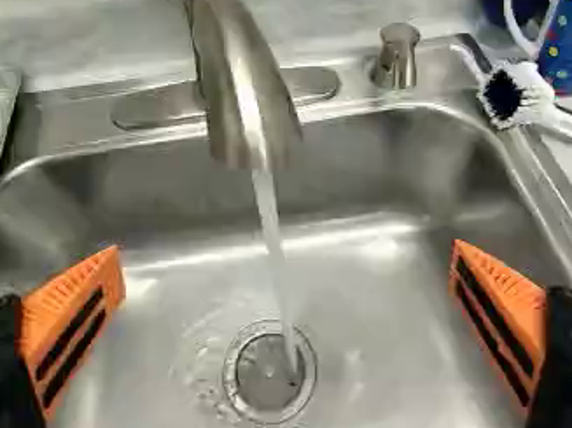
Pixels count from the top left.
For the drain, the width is 109 millimetres.
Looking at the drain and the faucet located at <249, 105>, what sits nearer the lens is the faucet.
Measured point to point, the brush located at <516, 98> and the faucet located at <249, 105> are 306 millimetres apart.
